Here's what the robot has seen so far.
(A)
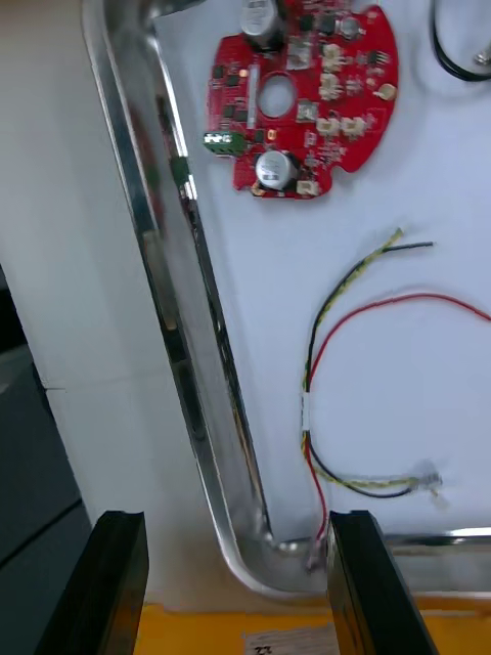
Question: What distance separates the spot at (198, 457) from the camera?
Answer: Estimated at 21.7 cm.

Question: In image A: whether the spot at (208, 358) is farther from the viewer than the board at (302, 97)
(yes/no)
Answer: yes

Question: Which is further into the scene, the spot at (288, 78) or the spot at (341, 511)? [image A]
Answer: The spot at (341, 511) is further.

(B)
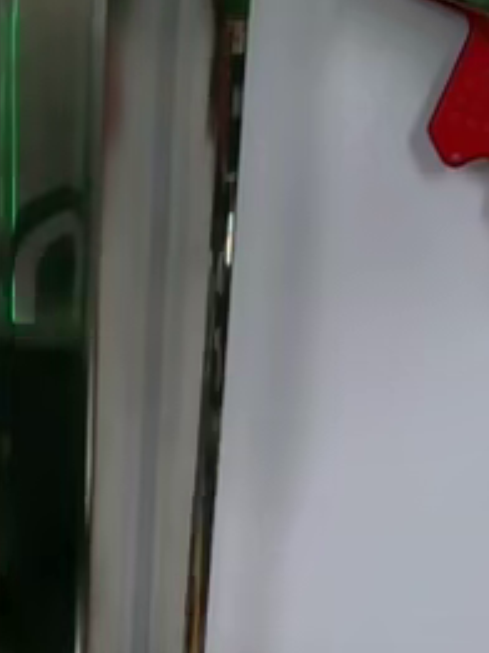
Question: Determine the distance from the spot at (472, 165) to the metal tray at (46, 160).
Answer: Around 5.5 cm.

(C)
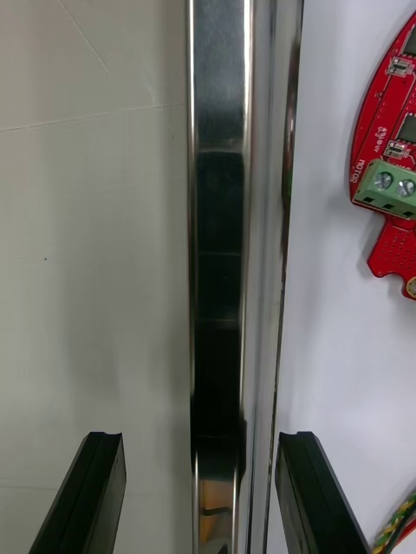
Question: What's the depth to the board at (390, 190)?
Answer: That's 7.8 cm.

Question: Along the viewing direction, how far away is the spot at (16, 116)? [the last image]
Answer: Maybe 9.4 cm.

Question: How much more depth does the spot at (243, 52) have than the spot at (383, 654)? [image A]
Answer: Around 12.1 cm, I think.

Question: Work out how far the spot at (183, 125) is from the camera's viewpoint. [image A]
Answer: About 20.6 cm.

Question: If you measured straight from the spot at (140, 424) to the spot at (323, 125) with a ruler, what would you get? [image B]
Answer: About 4.2 cm, straight-line.

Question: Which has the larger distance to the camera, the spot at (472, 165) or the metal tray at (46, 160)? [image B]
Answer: The farther one is the spot at (472, 165).

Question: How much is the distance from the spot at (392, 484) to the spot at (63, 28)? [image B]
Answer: approx 7.5 cm

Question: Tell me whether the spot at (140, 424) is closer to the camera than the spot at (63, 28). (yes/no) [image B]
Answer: no

